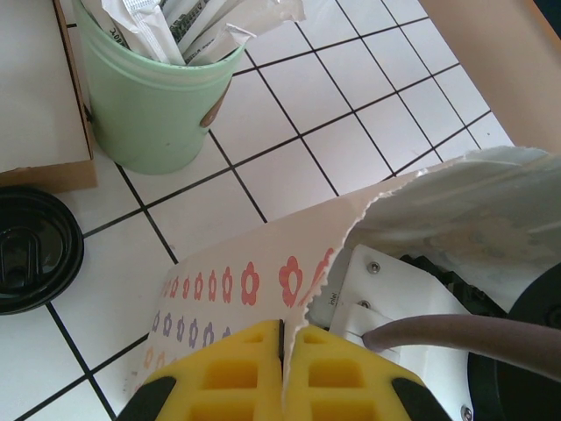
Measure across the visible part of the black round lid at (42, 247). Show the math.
Physical size ≈ 8.2 cm
Edges: (42, 192), (42, 304)
Size in pixels = 304 - 192 = 112 px
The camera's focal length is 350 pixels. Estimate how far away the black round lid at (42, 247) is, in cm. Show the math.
Distance = focal length * physical size / size in pixels = 350 * 8.2 / 112 = 25.6 cm
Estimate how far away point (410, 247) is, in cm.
18.7
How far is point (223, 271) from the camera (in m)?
0.162
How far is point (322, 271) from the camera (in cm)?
8.7
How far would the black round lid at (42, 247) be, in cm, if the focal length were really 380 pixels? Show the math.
Distance = focal length * physical size / size in pixels = 380 * 8.2 / 112 = 27.8 cm
